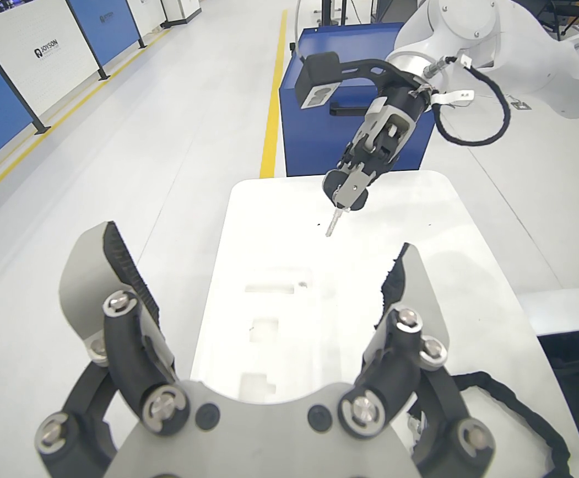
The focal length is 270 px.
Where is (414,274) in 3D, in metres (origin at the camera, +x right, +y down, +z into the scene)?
(0.048, 0.014, 0.105)

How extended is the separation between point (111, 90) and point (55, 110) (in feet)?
2.27

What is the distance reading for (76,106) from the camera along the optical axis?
281.4 cm

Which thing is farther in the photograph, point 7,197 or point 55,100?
point 55,100

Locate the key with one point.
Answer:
(334, 223)

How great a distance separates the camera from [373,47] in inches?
34.22

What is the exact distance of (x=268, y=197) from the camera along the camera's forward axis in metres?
0.73

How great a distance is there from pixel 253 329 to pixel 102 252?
41.4 cm

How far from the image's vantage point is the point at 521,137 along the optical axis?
1859 mm

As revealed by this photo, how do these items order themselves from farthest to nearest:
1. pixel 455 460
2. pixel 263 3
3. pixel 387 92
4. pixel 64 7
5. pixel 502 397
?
1. pixel 263 3
2. pixel 64 7
3. pixel 502 397
4. pixel 387 92
5. pixel 455 460

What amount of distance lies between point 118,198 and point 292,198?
152.4cm

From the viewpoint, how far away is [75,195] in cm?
174.4

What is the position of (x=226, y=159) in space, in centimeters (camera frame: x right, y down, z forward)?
(-45.9, -58.1, 188.3)

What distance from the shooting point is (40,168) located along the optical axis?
2.01m

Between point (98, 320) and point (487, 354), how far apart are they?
0.56 meters

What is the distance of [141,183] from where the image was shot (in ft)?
5.79

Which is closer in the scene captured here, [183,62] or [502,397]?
[502,397]

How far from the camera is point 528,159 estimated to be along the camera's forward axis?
5.617 feet
